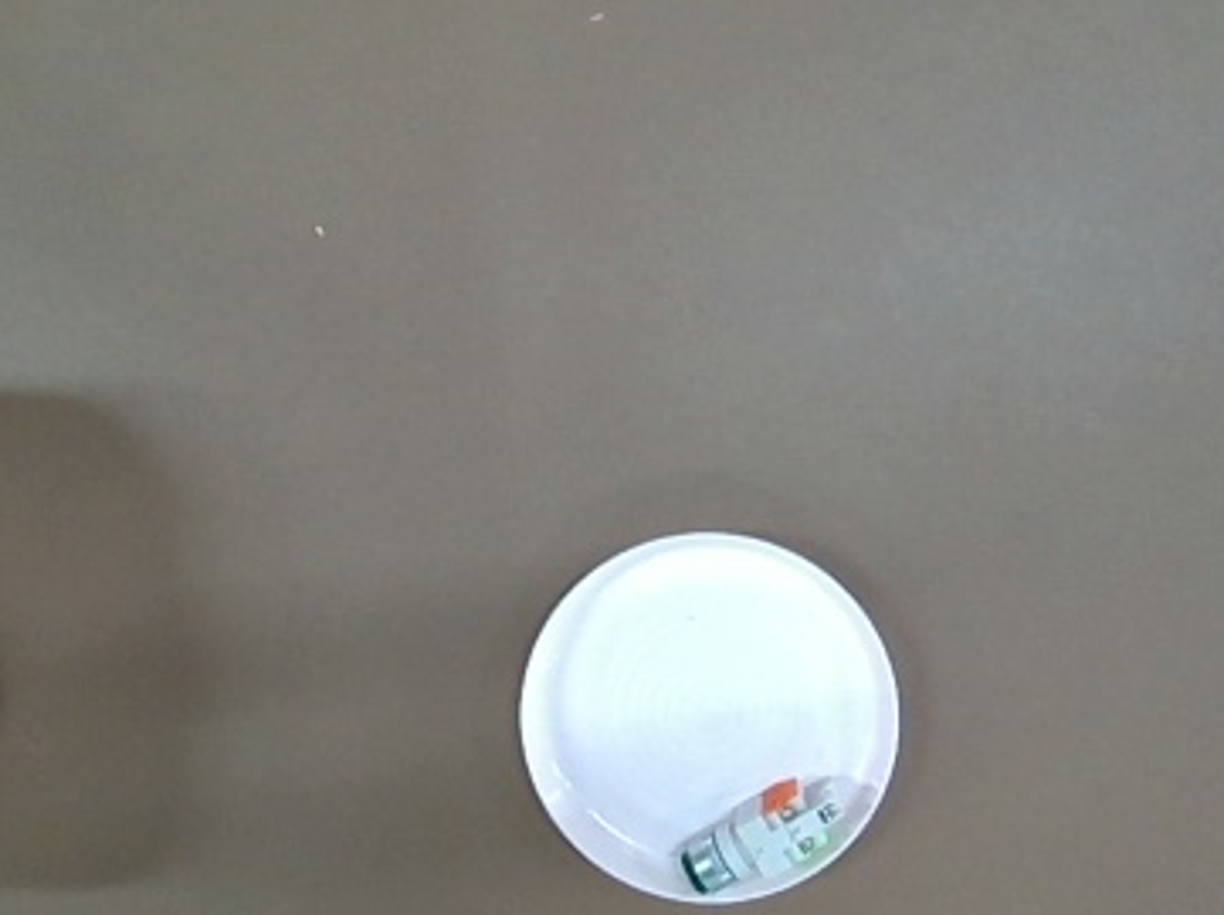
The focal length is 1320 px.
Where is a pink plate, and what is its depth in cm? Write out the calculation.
Pixel: (656, 686)
Edge pixels: (539, 634), (879, 803)
Size in pixels = √((879 − 539)² + (803 − 634)²) = 380 px
True size ≈ 18.6 cm
Distance from the camera = focal length × true size ÷ size in pixels = 1320 × 18.6 ÷ 380 = 64.6 cm
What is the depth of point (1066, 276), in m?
0.622
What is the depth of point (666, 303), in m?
0.632
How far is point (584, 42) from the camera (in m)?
0.619
